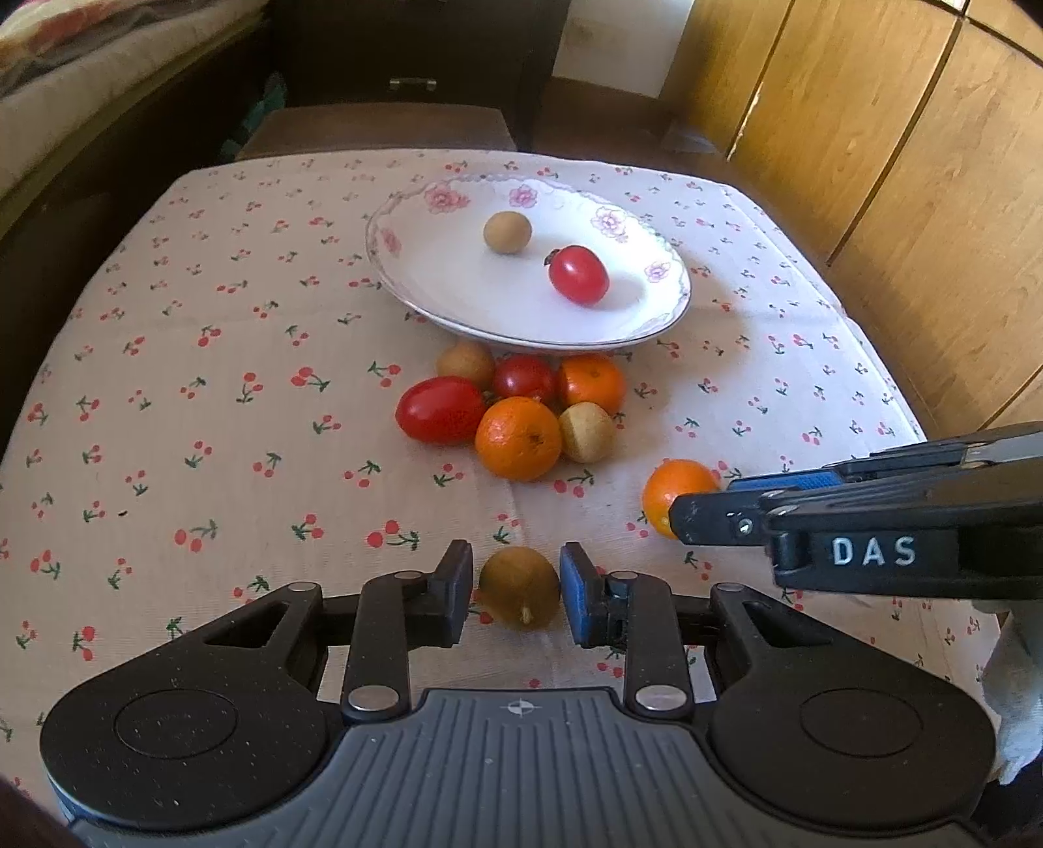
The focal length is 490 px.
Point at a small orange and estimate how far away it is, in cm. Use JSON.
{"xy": [519, 434], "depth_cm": 18.5}
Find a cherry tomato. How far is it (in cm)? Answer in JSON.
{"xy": [443, 410], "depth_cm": 19.3}
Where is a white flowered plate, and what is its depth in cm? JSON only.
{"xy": [425, 245], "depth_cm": 27.2}
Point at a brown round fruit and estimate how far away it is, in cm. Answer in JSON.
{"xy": [519, 590], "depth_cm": 14.2}
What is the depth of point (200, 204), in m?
0.29
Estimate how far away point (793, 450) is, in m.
0.25
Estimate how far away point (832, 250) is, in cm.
71.6
